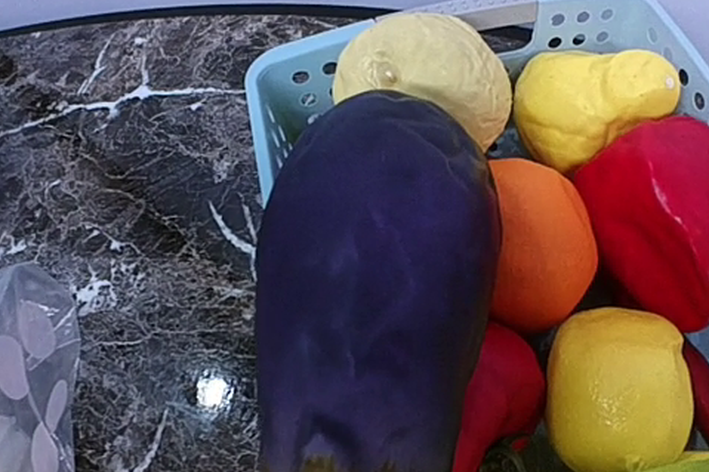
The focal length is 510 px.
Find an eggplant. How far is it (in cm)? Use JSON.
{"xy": [379, 236], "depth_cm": 11.3}
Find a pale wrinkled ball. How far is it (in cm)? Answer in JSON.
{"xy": [429, 56], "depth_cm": 16.3}
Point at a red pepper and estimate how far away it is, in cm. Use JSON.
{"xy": [666, 194], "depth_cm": 15.5}
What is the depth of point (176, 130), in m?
0.323
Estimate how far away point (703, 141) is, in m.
0.157
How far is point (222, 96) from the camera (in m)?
0.323
